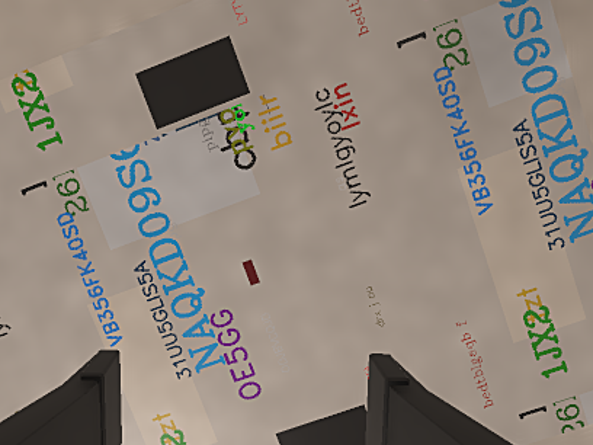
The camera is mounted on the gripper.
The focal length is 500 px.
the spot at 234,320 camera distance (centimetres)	20.0
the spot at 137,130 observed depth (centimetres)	18.8
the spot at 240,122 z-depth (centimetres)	19.1
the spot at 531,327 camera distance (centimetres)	21.1
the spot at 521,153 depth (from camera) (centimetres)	20.2
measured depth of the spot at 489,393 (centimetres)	21.2
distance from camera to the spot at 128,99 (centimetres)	18.6
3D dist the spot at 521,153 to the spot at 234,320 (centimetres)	12.7
